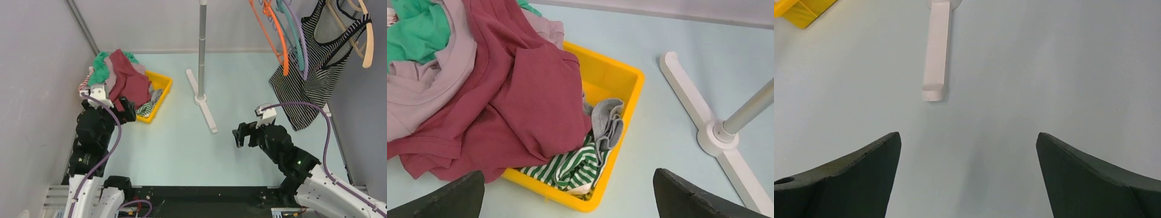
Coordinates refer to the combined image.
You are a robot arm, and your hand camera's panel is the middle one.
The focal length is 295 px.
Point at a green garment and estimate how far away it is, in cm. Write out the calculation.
Position in the image: (415, 26)
Edges: (397, 15), (450, 35)
Apparent size = √((450 − 397)² + (35 − 15)²) = 57 px
True size ≈ 8.0 cm
Depth = focal length × true size ÷ apparent size = 295 × 8.0 ÷ 57 = 41.4 cm
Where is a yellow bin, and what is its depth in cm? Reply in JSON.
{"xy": [627, 72], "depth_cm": 46.7}
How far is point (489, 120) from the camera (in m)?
0.356
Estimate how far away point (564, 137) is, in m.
0.350
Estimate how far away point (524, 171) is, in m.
0.367
